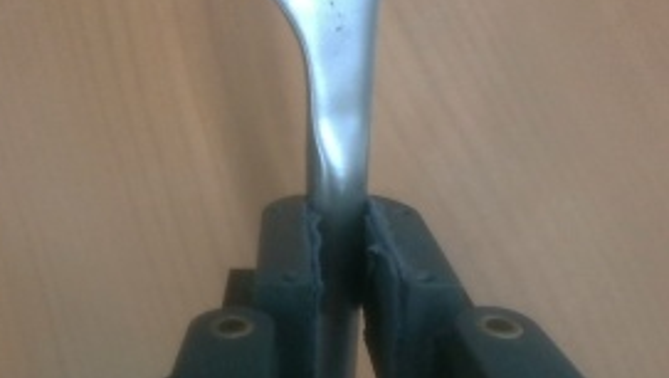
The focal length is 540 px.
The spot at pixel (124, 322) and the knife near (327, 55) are 4 inches apart.
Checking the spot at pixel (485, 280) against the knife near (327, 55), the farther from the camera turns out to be the spot at pixel (485, 280).
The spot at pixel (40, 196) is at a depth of 6 inches.
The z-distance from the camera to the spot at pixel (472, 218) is 6 inches.
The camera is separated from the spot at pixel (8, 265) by 6 inches.
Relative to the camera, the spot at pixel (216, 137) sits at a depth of 6 inches.
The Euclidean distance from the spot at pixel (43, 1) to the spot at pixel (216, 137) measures 3 inches.
